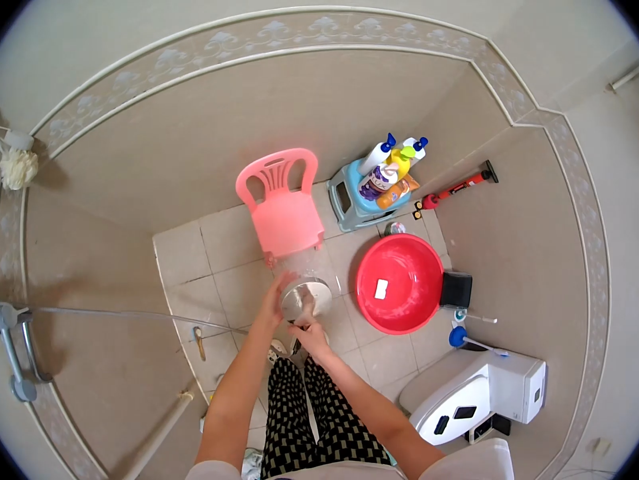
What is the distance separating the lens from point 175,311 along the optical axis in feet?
3.750

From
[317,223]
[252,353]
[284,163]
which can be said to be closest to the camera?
[252,353]

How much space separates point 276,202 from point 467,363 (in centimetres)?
132.3

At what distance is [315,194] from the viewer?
139.5cm

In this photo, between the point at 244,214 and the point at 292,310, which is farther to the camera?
the point at 244,214

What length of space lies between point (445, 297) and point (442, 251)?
311mm

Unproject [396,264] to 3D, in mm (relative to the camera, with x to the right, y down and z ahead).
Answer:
(440, 137, 1365)

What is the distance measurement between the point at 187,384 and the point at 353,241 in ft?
3.991

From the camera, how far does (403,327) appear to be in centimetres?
128.6

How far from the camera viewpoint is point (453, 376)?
1.074 m

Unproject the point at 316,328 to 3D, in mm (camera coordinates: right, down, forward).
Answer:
(-7, 189, 506)

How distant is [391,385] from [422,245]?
0.854 metres

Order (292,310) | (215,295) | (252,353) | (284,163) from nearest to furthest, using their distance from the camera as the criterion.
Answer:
1. (252,353)
2. (292,310)
3. (284,163)
4. (215,295)

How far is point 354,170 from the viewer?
105.3 centimetres

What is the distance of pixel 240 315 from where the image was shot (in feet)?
3.999

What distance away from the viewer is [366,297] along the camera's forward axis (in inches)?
51.53

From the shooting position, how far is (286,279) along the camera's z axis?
1.890 ft

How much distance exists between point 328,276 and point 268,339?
2.785 ft

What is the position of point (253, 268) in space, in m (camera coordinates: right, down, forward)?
(-0.356, 0.151, 1.298)

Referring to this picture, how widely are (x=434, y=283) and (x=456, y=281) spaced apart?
136mm

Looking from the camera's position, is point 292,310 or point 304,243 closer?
point 292,310

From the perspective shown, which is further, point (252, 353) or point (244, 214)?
point (244, 214)

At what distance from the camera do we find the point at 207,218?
1261 millimetres
